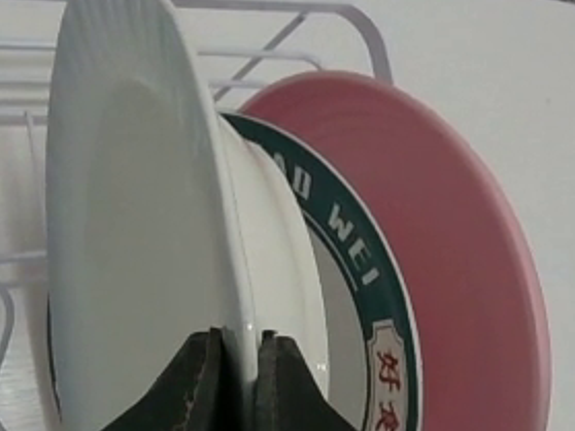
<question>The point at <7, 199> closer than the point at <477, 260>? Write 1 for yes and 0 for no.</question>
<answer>0</answer>
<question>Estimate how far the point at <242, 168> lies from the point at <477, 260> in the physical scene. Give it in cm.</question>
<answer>11.4</answer>
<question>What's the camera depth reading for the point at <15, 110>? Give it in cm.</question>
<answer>36.7</answer>
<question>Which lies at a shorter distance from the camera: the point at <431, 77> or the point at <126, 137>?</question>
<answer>point at <126, 137></answer>
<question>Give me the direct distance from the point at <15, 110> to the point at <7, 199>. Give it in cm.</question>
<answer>4.2</answer>
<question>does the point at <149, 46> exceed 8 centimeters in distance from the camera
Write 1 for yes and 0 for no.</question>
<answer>1</answer>
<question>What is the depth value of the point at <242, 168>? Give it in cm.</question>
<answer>15.9</answer>
